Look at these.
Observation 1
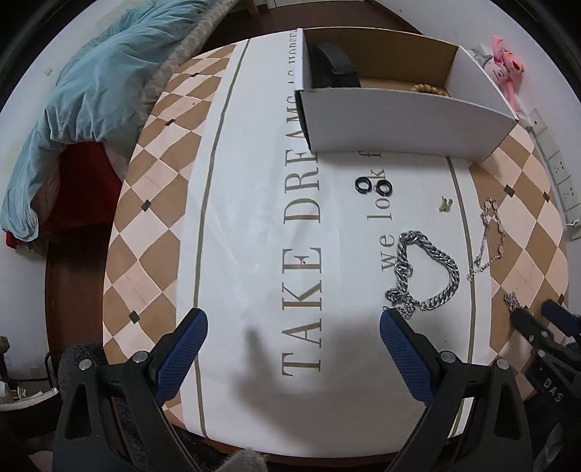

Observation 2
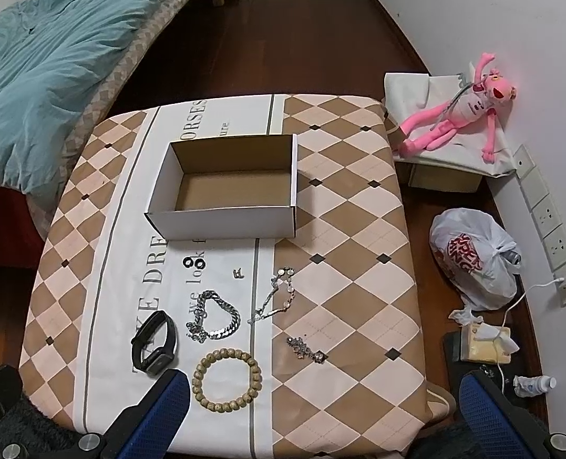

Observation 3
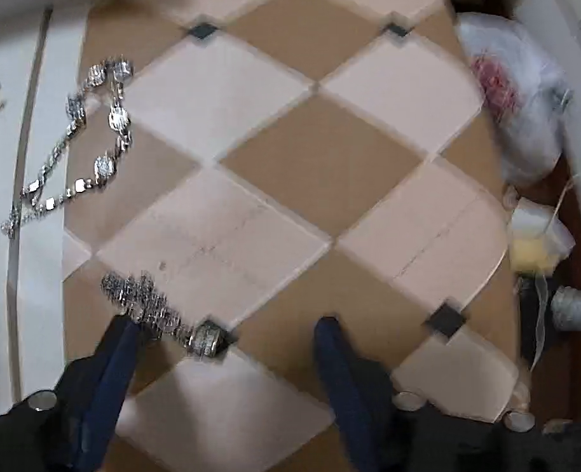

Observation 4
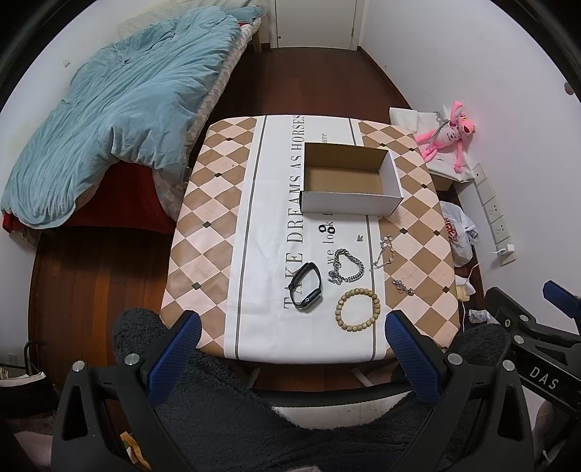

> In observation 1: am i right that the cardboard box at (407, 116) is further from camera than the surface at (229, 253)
no
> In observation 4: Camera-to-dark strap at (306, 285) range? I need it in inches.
14.6 in
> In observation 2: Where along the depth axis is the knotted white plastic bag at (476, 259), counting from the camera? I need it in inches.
26.3 in
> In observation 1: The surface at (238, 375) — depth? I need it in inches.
5.9 in
